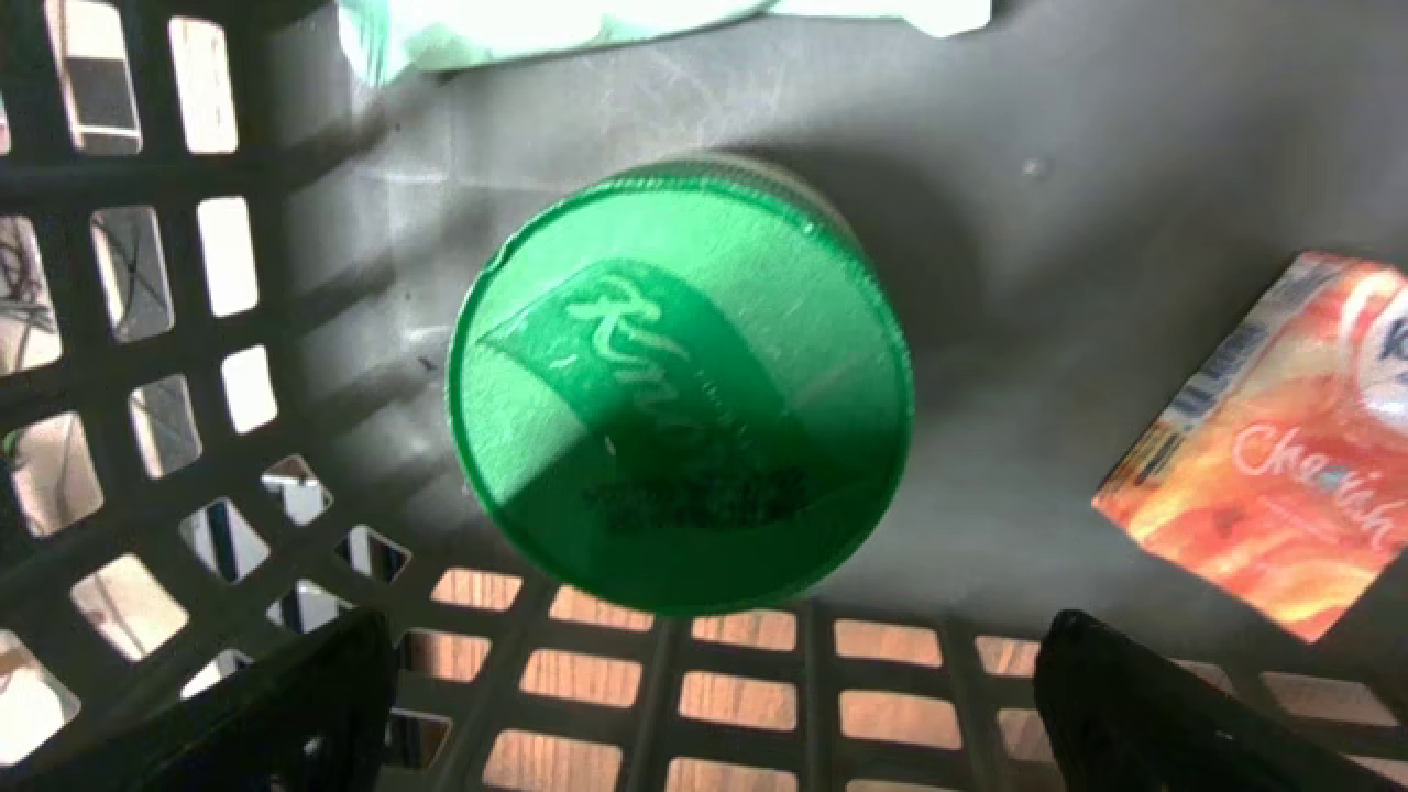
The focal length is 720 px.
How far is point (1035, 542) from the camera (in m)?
0.189
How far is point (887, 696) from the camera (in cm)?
16.4
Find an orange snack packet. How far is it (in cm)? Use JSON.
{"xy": [1274, 449], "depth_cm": 15.1}
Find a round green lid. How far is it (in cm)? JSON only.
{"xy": [685, 394], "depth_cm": 9.4}
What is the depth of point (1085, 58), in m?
0.152
